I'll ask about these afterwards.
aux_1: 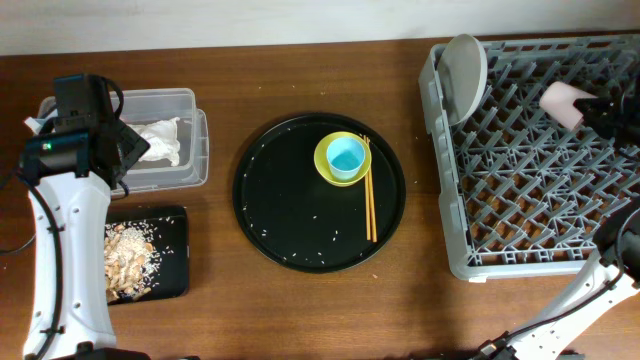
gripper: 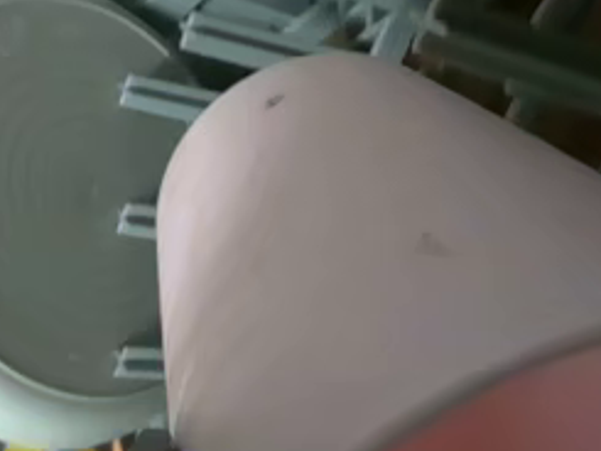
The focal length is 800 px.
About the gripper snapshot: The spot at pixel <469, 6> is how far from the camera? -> 17.9cm from the camera.
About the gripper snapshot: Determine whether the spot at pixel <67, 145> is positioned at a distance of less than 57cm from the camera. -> Yes.
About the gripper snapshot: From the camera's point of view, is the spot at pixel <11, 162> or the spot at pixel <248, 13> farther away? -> The spot at pixel <248, 13> is more distant.
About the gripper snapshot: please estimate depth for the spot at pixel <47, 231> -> About 27.3cm from the camera.
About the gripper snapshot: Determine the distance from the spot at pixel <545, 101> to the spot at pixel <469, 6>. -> Roughly 8.1cm.
